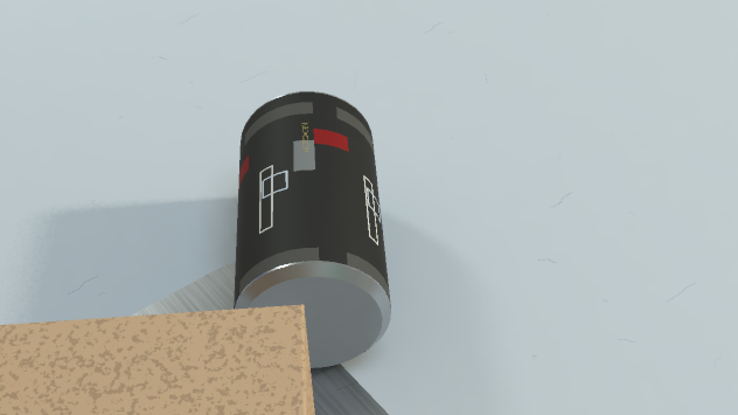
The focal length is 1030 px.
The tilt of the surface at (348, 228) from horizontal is 32 deg.
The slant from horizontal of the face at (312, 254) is 3 deg.
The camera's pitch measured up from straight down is 47 deg.
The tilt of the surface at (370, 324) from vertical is 0 deg.
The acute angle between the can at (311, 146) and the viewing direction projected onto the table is 2 deg.
